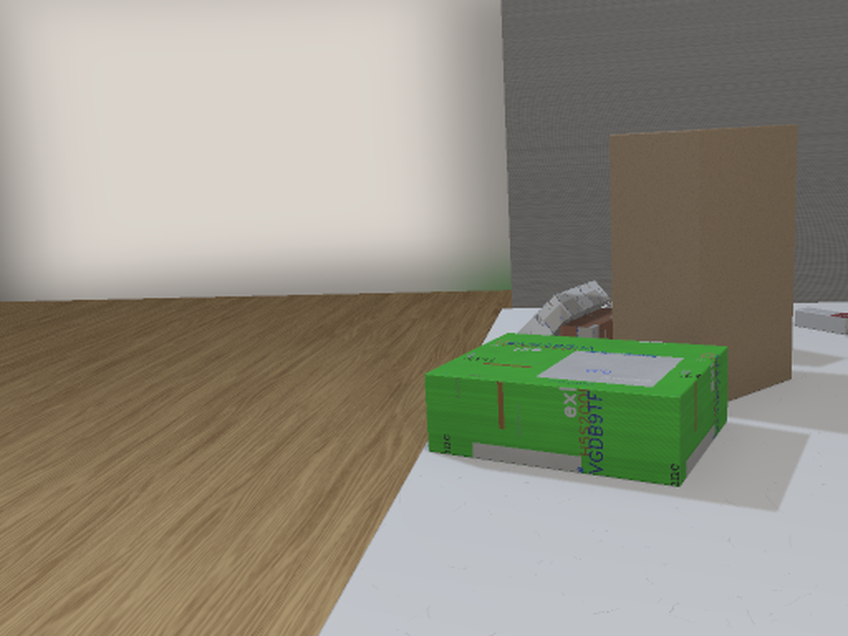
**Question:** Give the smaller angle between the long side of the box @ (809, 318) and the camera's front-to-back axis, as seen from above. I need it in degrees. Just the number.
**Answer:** 28

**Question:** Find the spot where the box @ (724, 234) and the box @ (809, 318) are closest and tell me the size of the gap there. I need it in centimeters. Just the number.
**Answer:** 20.2

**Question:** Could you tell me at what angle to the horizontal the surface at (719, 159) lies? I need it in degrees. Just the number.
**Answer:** 90

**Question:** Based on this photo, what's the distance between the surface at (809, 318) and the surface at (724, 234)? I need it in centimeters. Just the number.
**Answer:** 36.0

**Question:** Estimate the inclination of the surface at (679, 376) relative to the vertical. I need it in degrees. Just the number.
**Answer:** 90

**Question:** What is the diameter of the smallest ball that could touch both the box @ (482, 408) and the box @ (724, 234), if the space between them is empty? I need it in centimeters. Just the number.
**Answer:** 1.7

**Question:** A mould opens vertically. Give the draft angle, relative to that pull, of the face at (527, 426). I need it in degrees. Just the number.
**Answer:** 0

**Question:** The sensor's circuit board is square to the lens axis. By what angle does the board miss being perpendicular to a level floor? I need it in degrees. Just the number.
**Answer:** 11

